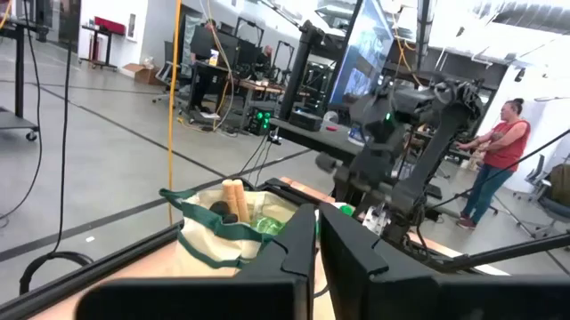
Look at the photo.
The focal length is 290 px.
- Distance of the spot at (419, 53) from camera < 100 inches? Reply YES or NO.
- NO
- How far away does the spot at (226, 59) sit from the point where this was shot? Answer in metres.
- 3.930 metres or so.
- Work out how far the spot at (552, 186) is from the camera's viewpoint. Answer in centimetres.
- That's 369.5 centimetres.
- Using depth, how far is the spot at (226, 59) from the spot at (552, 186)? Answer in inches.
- It comes to 181.4 inches.
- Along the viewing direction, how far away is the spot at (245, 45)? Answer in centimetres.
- It's about 420.6 centimetres away.
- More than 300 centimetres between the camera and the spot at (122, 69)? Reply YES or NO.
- YES
